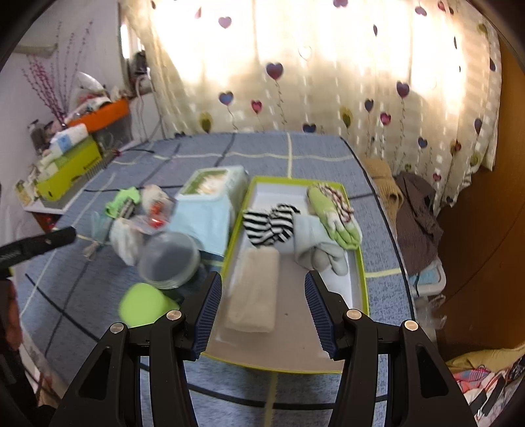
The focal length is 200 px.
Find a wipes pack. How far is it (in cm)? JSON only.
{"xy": [213, 184], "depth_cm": 26.6}
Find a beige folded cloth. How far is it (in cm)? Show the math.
Pixel: (252, 292)
Opposite edges: (229, 286), (277, 291)
Size in pixels = sqrt((277 - 229)^2 + (291 - 286)^2) = 48 px
True size: about 5.2 cm
Distance = focal length * true size / size in pixels = 200 * 5.2 / 48 = 21.7 cm
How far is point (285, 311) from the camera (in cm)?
20.4
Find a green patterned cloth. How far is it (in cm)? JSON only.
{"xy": [334, 213], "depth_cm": 21.4}
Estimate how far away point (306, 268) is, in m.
0.24
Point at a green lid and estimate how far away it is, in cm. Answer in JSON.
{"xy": [144, 305], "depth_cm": 15.4}
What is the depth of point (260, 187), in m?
0.35
